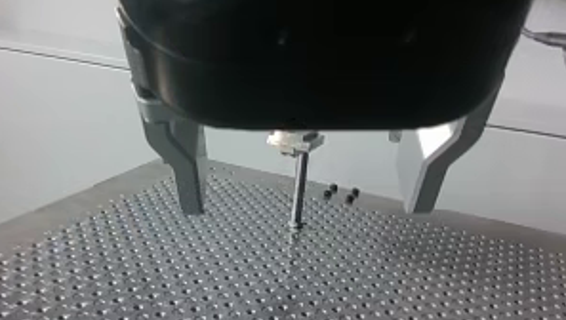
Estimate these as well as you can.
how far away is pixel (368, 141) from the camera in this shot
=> 121cm
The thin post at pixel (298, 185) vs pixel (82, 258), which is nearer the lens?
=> Pixel (82, 258)
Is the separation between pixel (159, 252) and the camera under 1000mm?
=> Yes
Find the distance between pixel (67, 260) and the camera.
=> 51cm
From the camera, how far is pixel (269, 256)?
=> 56cm
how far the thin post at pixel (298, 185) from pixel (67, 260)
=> 25cm
